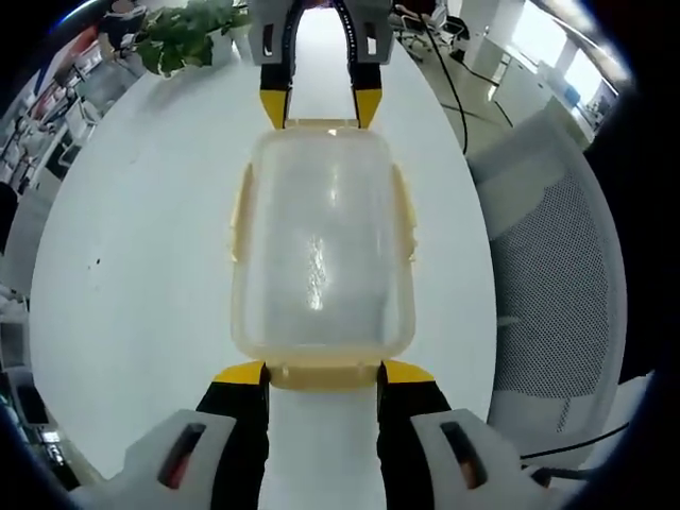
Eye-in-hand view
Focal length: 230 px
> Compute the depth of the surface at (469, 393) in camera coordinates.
181 mm
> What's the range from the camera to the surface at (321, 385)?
105 mm
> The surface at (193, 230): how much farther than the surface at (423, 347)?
36 mm
